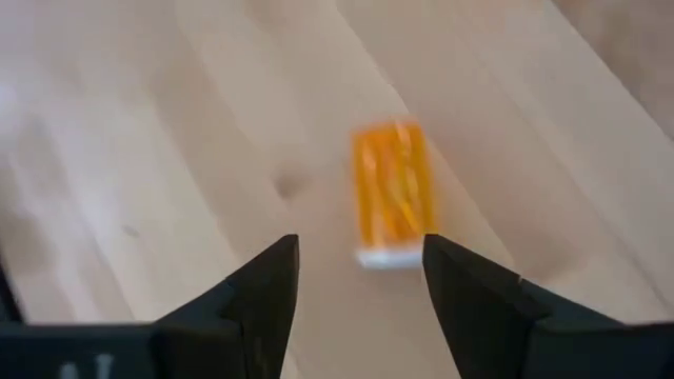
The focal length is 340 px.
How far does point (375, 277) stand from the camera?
0.21 meters

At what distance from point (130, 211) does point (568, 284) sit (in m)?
0.29

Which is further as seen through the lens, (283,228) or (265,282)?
(283,228)

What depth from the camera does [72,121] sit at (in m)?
0.27

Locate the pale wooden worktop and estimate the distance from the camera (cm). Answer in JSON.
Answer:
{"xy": [159, 138], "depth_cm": 24.8}

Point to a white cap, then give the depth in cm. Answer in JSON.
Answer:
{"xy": [392, 256], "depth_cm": 16.1}

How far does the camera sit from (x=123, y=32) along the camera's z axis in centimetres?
25.8

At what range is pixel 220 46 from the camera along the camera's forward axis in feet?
0.78

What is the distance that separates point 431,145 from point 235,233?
14.1 cm

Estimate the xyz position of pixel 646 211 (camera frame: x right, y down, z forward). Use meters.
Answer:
(0.162, 0.011, 0.174)

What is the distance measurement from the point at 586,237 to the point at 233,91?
233mm

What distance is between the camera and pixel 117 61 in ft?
0.85

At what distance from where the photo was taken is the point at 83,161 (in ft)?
0.87

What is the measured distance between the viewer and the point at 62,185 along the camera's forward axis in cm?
27.1

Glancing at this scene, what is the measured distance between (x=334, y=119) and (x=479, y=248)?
117mm

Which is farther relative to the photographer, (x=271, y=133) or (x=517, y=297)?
(x=271, y=133)

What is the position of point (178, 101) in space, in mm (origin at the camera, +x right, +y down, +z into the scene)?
(-114, -65, 245)

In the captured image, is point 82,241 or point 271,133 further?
point 82,241

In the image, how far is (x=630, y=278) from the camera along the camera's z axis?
0.18 m
